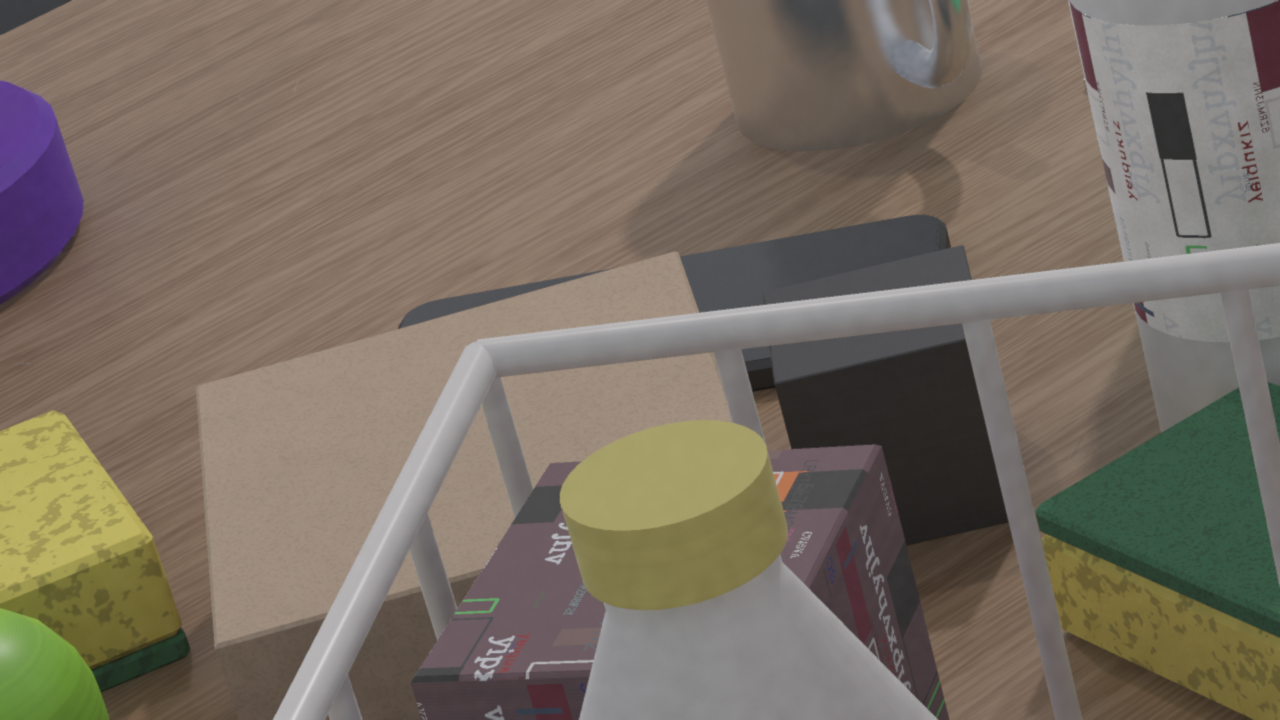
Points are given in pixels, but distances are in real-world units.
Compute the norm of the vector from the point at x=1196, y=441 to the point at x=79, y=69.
roughly 55.5 cm
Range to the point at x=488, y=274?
roughly 110.3 cm
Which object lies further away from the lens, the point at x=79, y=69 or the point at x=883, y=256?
the point at x=79, y=69
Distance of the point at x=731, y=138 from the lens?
roughly 114.4 cm
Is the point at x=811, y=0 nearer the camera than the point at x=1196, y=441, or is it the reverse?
the point at x=1196, y=441
